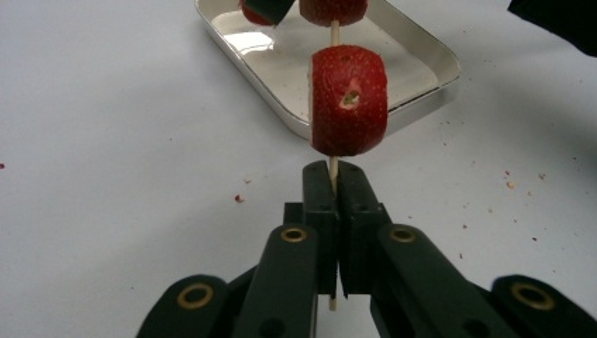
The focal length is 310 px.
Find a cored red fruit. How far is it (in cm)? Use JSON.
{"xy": [349, 80], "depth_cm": 7.5}
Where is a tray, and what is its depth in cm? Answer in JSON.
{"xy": [271, 52], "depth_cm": 20.7}
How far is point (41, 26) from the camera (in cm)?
18.4
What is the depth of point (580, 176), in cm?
20.0
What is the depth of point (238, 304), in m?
0.06
